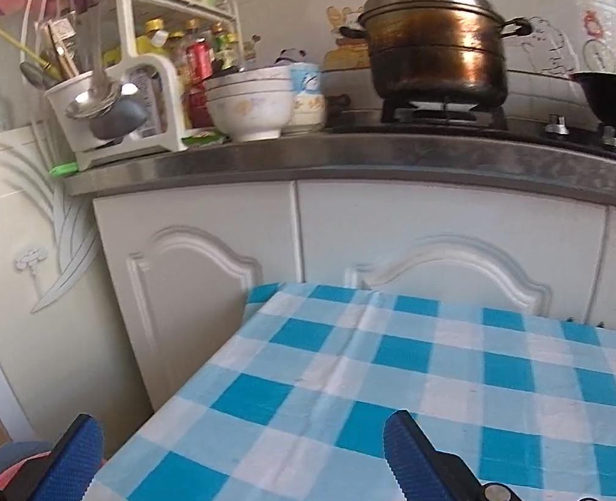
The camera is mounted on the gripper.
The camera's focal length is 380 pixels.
**How far are pixel [518, 265] and pixel [359, 489] from each other? I need it in centimeters.**
33.7cm

**Pixel [186, 85] or the desk at [429, 400], farther from camera?**
pixel [186, 85]

**Say the depth of pixel [245, 294]. I need it in centimeters.**
57.0cm

**Need depth of pixel [109, 400] from the camera. I need it in centimeters.**
74.7cm

**how far apart the desk at [429, 400] and pixel [186, 85]
I need it in centimeters.**
61.7cm

